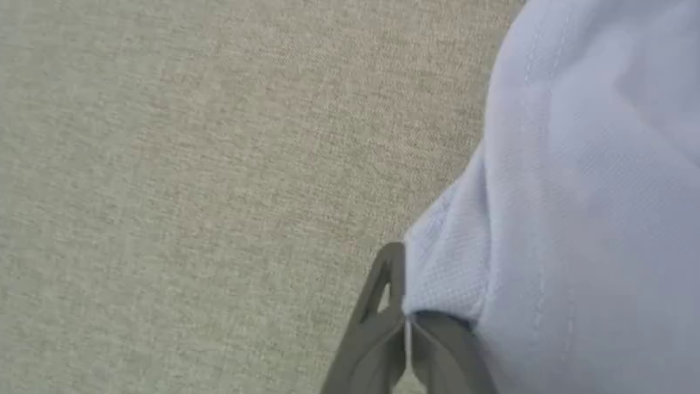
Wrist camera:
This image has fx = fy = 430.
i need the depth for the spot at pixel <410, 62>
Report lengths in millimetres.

Approximately 152 mm.

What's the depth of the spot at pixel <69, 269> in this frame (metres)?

Approximately 0.157 m.

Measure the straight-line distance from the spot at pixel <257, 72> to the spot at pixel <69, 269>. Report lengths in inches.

Approximately 3.5 in.

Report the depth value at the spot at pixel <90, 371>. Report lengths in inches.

Approximately 5.8 in.

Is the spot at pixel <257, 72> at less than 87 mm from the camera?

Nope.

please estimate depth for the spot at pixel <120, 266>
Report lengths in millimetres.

Approximately 154 mm.

